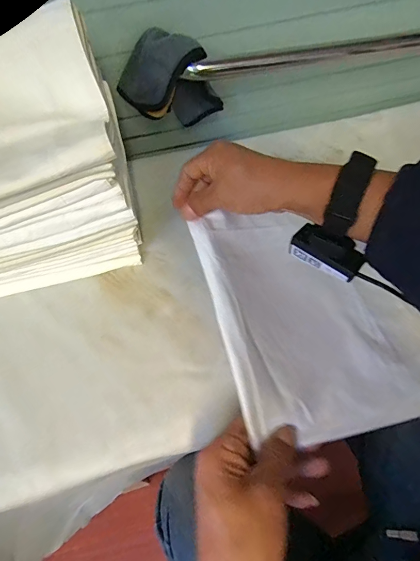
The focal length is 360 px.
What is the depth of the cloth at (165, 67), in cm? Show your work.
Endpoints: (117, 91), (214, 91)
Actual size ≈ 12.7 cm
Apparent size = 214 − 117 = 97 px
Distance from the camera = focal length × actual size / apparent size = 360 × 12.7 / 97 = 47.1 cm
